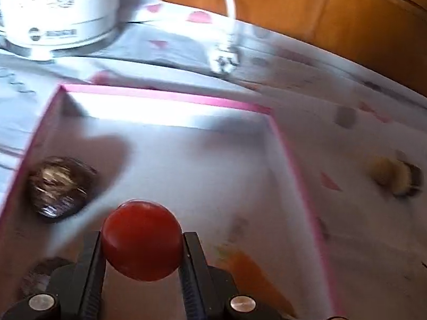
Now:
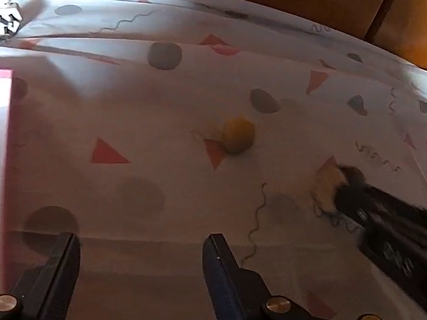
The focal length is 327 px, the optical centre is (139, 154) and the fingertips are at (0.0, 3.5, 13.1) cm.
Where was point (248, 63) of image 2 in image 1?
[395, 129]
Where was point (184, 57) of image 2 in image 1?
[357, 120]
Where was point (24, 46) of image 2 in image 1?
[247, 88]
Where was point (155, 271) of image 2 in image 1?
[371, 261]
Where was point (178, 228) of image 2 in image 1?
[377, 236]
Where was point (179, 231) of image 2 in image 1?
[378, 238]
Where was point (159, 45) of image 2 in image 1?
[342, 107]
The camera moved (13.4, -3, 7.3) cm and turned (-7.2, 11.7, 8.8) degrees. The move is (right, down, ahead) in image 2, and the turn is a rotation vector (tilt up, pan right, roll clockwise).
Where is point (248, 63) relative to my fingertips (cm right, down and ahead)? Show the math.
Match in image 1: (395, 129)
Lens distortion: too large to triangulate
Depth by eye: about 28.5 cm
Right of the camera: about 10.2 cm
Down from the camera: about -8.5 cm
From the fingertips = (right, down, depth) - fingertips = (10.2, -8.5, 28.5) - (0.0, 3.5, 13.1) = (10.2, -12.0, 15.4) cm
Between the fingers? no
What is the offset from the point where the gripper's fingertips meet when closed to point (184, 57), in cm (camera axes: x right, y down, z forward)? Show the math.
Match in image 1: (357, 120)
Lens distortion: too large to triangulate
Depth by eye: about 28.0 cm
Right of the camera: about 4.0 cm
Down from the camera: about -8.6 cm
From the fingertips = (right, down, depth) - fingertips = (4.0, -8.6, 28.0) - (0.0, 3.5, 13.1) = (4.0, -12.1, 14.9) cm
Between the fingers? no
